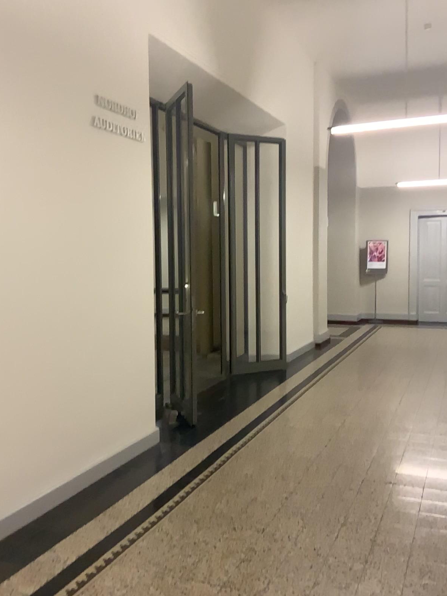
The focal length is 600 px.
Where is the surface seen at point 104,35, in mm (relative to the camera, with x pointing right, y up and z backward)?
(-857, 1899, -4310)

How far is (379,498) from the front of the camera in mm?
3921

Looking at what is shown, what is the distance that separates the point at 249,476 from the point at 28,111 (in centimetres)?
284

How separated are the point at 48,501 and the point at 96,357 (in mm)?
1008

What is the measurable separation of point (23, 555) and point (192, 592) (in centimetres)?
100

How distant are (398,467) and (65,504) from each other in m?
2.37

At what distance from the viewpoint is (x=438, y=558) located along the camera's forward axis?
3.18m

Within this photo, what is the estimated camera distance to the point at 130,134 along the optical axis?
464cm

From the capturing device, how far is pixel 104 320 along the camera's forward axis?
4400 millimetres

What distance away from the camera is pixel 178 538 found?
11.2 ft

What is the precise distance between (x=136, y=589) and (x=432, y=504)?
78.0 inches

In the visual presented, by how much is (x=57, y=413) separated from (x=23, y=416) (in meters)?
0.33

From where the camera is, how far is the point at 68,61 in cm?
391

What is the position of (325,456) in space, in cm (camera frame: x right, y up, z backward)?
(79, -123, -468)

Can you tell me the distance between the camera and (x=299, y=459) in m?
4.64

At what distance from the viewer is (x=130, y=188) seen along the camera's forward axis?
465 centimetres

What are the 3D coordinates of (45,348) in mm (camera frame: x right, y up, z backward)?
(-1117, -320, -3776)

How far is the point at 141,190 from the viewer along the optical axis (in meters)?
4.79
